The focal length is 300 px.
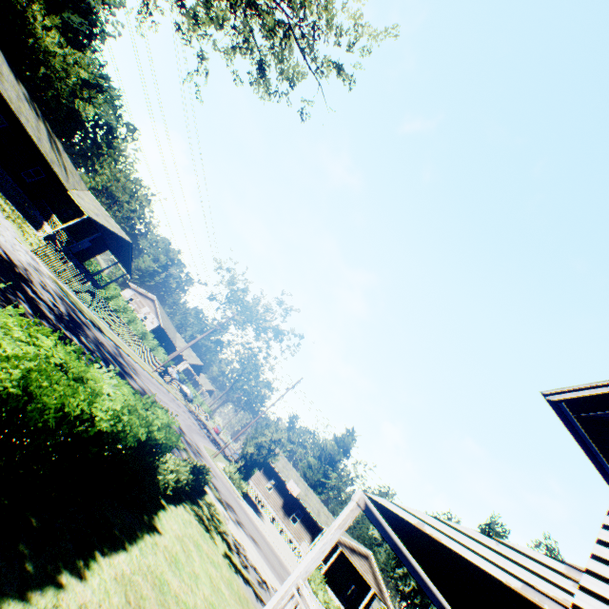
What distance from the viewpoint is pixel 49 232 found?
28984 mm

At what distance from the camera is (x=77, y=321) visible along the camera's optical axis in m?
16.8

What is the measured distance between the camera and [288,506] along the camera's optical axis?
40.3 m

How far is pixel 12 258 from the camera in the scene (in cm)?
1349

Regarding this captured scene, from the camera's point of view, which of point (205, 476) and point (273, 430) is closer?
point (205, 476)

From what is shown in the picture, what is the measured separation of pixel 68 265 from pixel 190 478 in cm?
1735

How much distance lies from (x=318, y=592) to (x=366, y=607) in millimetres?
14857

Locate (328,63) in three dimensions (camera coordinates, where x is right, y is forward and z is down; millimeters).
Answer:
(1391, 17453, -13826)

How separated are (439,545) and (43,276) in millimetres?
20950

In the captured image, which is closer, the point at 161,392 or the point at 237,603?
the point at 237,603

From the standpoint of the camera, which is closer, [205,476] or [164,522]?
[164,522]

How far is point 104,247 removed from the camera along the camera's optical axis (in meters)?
39.9

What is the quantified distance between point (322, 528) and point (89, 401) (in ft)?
150

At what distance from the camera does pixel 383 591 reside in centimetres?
3338

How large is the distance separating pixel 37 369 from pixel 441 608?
37.0ft

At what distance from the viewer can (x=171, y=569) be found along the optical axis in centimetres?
700

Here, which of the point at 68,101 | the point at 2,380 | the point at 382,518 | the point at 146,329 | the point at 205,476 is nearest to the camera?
the point at 2,380

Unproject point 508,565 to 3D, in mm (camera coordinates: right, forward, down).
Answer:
(3134, 4676, 4011)

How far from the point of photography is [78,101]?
51.8 m

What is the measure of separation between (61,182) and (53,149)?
11.3 feet

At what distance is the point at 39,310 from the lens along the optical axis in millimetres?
11703

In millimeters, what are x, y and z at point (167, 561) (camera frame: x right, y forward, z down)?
(-3178, 7086, 5990)

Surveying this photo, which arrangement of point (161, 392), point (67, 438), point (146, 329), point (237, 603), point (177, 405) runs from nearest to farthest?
point (67, 438), point (237, 603), point (161, 392), point (177, 405), point (146, 329)
